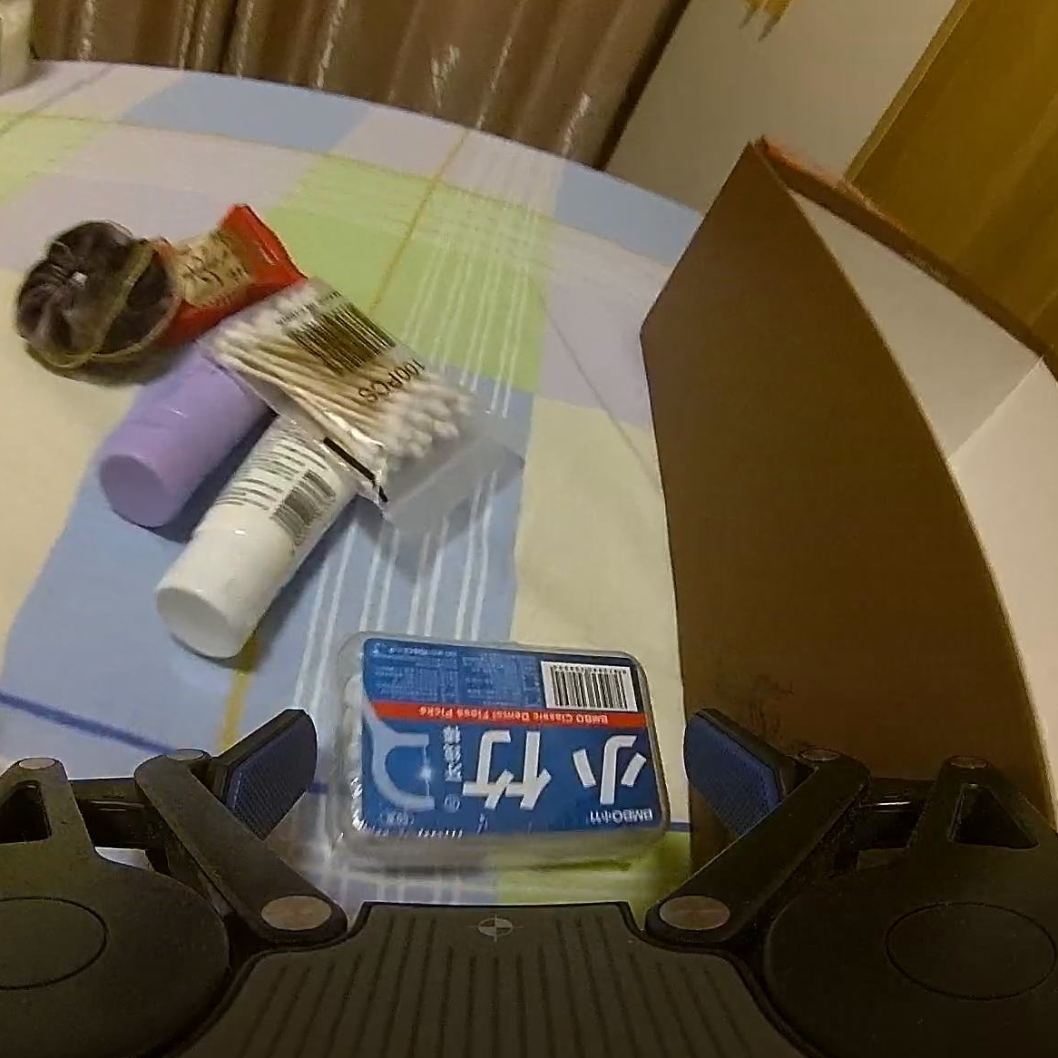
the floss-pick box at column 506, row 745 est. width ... 57 mm
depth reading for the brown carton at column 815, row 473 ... 172 mm
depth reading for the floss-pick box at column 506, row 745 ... 157 mm
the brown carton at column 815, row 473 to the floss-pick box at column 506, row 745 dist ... 110 mm
